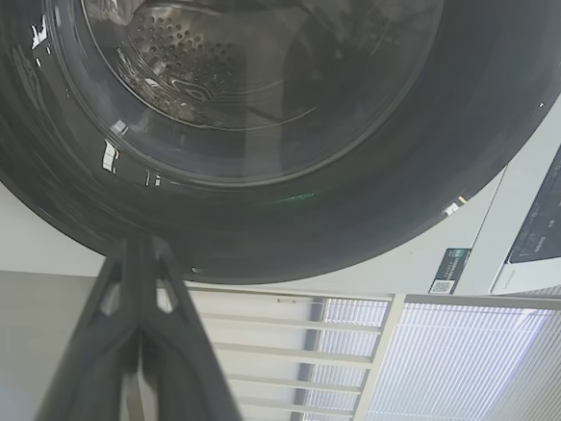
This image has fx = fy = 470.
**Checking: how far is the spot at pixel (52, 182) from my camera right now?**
35.8 cm

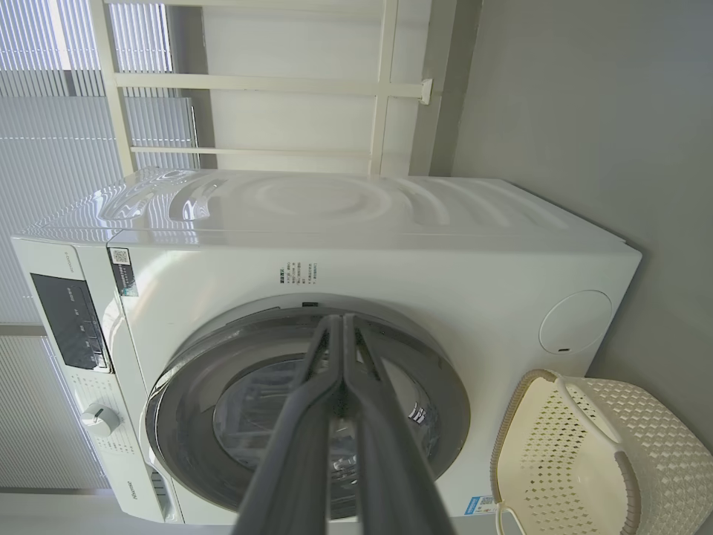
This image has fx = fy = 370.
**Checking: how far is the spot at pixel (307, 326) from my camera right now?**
41.7 cm

